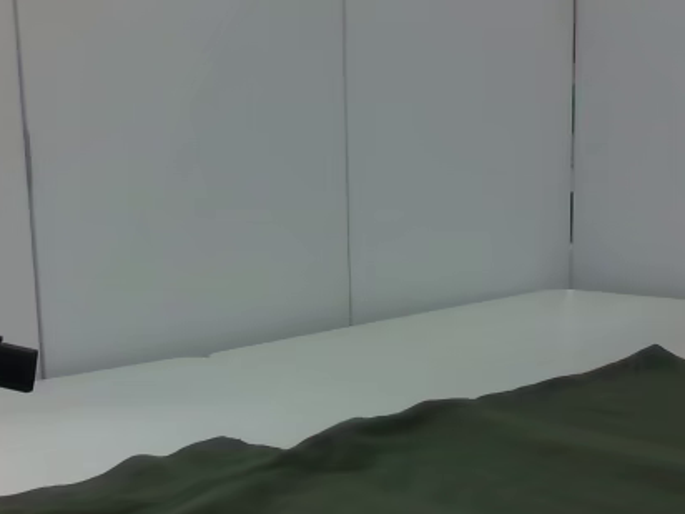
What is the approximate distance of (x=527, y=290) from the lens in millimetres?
1373

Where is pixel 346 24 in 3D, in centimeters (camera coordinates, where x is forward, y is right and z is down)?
(115.0, 0.4, -26.2)

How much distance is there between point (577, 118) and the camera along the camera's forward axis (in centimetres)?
138.7

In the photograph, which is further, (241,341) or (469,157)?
(469,157)

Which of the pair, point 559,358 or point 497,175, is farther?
point 497,175

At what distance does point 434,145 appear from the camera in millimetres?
1249

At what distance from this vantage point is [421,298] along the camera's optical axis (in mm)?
1255

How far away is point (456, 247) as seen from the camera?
1.286 metres

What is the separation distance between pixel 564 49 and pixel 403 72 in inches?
11.09

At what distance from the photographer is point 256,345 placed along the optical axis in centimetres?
104.9

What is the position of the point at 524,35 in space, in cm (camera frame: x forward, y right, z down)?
(132.8, 23.2, -28.3)

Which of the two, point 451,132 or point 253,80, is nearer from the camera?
point 253,80

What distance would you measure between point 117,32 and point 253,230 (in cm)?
25.0

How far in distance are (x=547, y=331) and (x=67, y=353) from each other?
497 millimetres

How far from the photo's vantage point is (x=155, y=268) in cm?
100.5

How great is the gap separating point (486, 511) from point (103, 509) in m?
0.201

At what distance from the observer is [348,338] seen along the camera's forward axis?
3.542ft

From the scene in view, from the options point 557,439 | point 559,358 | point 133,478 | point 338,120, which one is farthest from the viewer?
point 338,120

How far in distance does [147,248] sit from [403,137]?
36.9 centimetres

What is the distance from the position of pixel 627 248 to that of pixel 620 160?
114 millimetres

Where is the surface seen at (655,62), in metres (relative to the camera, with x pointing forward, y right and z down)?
(1.291, 0.385, -0.239)

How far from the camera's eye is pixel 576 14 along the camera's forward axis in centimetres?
137.7

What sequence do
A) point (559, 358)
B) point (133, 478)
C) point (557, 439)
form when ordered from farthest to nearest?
point (559, 358) → point (557, 439) → point (133, 478)
